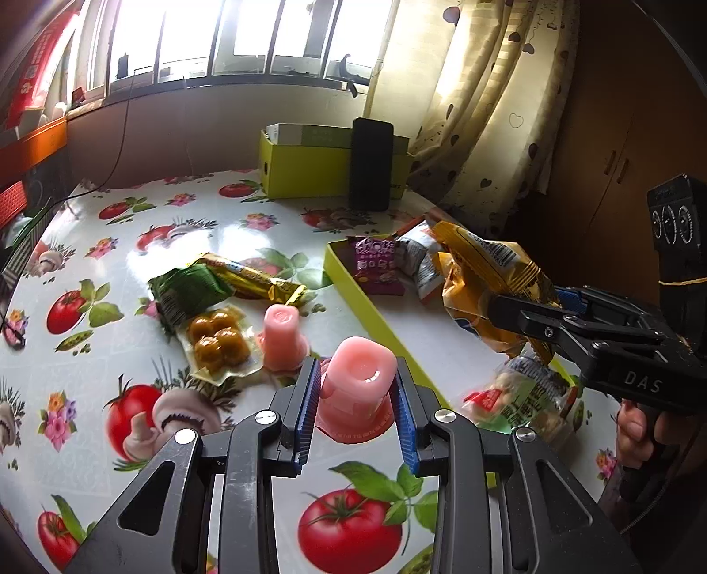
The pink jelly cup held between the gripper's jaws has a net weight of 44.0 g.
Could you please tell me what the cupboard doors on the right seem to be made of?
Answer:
The cupboard doors seem to be made of wood.
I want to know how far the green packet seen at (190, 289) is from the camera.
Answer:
About 0.210 m.
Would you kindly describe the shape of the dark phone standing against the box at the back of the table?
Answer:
The phone is a flat, upright rectangle with rounded corners.
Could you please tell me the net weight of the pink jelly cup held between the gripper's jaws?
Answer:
The pink jelly cup has a net weight of 44.0 g.
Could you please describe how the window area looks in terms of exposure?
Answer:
Very bright and overexposed.
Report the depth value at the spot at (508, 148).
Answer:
It's about 0.698 m away.
